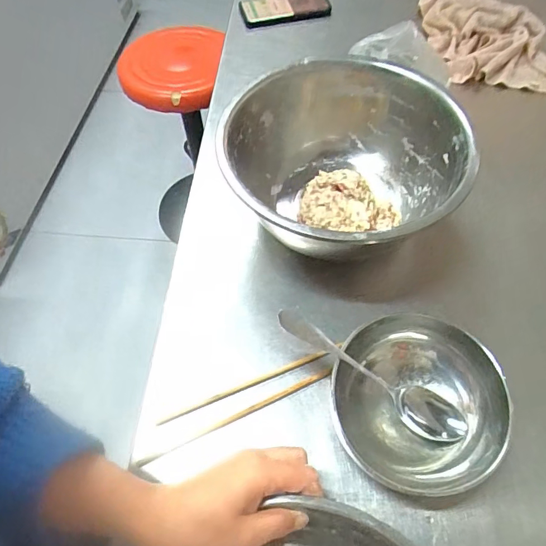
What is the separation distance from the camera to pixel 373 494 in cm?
39.9

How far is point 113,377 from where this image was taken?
142.3 cm

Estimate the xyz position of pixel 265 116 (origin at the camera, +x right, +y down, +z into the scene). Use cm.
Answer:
(-1.0, -19.8, 56.0)

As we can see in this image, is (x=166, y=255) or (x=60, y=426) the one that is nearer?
(x=60, y=426)

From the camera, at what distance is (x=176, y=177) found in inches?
62.00

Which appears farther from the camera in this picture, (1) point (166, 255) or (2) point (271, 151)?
(1) point (166, 255)

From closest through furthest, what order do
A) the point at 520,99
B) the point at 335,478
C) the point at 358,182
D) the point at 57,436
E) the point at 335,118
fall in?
the point at 57,436
the point at 335,478
the point at 358,182
the point at 335,118
the point at 520,99

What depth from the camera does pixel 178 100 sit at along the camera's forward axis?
104.7 cm

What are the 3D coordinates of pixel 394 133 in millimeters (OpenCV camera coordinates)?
(162, -186, 589)

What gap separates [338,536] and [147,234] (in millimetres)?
1289

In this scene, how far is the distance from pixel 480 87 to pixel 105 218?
4.084ft

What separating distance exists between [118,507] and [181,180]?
1.390 metres

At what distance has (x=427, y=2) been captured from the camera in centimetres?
84.8

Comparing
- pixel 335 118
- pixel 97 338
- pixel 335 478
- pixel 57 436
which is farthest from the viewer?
pixel 97 338

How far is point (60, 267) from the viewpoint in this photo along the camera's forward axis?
1.472 metres

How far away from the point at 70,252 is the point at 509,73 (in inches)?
52.29

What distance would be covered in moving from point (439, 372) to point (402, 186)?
26.0 cm

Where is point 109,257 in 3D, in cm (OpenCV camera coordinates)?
(-55.1, -5.2, 148.9)

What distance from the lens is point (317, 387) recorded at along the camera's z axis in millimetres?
455

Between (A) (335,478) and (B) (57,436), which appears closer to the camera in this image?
(B) (57,436)

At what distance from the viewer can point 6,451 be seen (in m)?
0.254

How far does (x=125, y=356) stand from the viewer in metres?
1.435

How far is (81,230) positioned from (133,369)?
505mm
